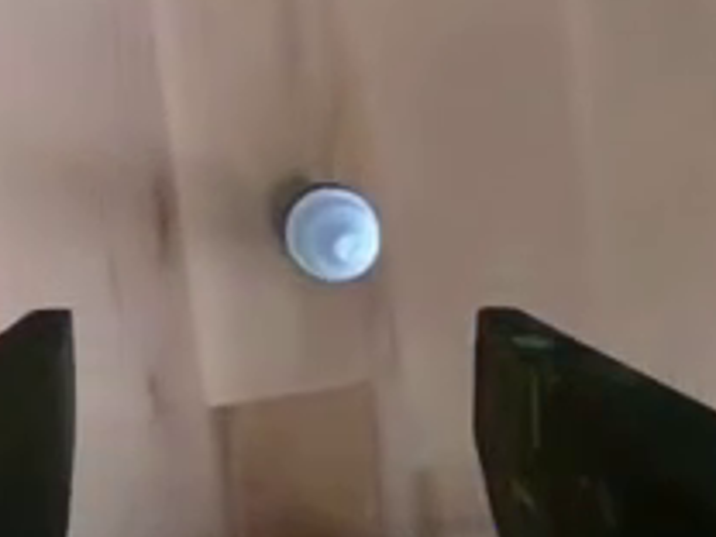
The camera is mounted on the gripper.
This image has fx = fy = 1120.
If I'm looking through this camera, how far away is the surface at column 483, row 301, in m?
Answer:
0.26
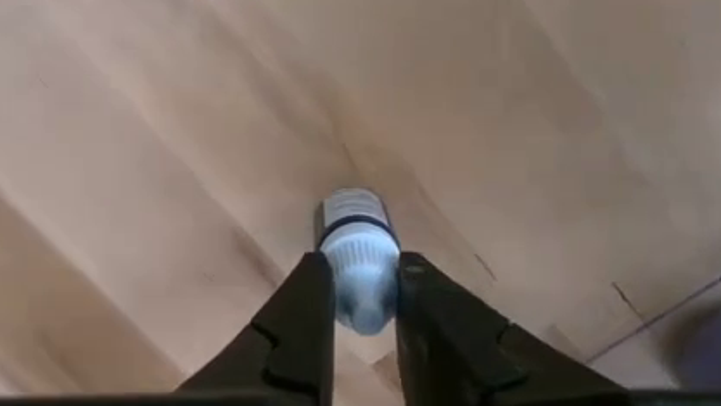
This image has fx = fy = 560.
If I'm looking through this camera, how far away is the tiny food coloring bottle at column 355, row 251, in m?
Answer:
0.11
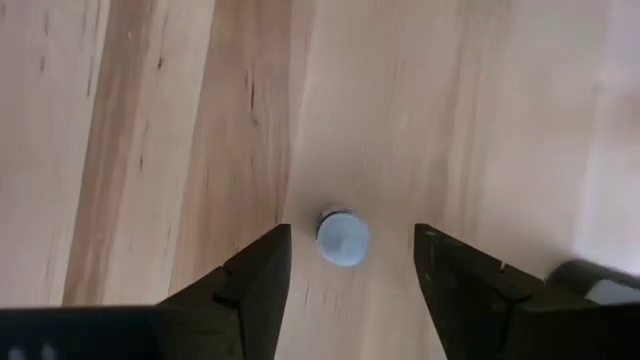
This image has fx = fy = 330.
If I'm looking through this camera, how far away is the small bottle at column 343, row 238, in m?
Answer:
0.10
